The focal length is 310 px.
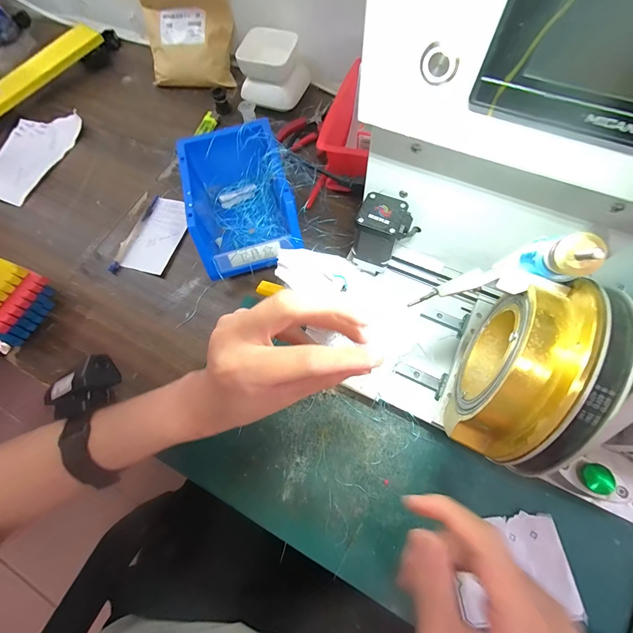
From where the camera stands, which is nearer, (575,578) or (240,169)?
(575,578)

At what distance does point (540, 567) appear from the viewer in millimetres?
273

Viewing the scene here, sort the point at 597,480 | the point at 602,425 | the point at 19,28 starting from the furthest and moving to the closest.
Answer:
1. the point at 19,28
2. the point at 597,480
3. the point at 602,425

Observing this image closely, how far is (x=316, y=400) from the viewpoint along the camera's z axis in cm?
33.9

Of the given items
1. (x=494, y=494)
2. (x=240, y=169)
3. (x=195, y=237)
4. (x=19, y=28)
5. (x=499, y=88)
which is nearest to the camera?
(x=499, y=88)

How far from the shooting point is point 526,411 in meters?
0.160

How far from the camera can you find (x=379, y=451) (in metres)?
0.318

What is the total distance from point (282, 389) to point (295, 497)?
16.3 cm

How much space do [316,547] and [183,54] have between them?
0.748 metres

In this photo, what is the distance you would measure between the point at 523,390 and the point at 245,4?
66.5 cm

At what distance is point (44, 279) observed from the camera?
1.272ft

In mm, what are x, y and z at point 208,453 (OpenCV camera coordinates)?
(-114, 144, 323)

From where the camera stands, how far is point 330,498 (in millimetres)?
306

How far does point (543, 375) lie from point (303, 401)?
23.6 centimetres

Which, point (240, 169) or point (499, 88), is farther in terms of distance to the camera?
point (240, 169)

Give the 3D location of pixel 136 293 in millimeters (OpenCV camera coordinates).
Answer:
(-238, -30, 406)

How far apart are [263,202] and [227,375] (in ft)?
0.992

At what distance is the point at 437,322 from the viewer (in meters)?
0.338

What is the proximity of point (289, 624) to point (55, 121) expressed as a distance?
2.819 ft

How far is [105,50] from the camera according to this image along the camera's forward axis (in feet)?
2.059

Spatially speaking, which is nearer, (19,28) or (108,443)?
(108,443)

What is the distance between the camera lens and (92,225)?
1.497ft

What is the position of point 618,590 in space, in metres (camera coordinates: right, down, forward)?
(0.264, 0.239, 0.267)
